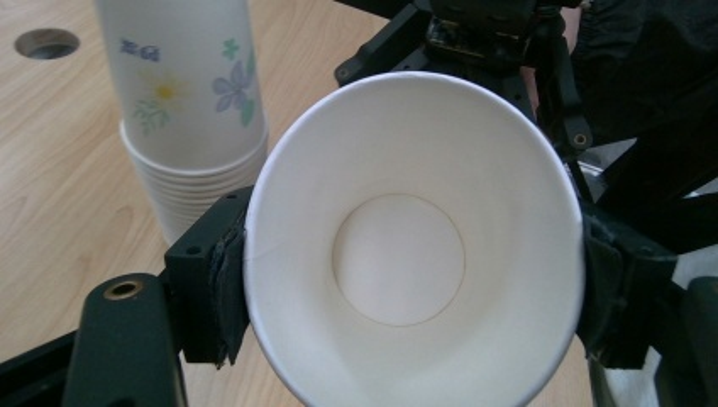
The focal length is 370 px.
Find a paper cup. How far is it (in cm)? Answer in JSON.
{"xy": [398, 255], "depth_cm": 11.5}
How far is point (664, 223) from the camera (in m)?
0.348
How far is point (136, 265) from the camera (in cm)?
23.9
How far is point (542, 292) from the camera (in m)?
0.082
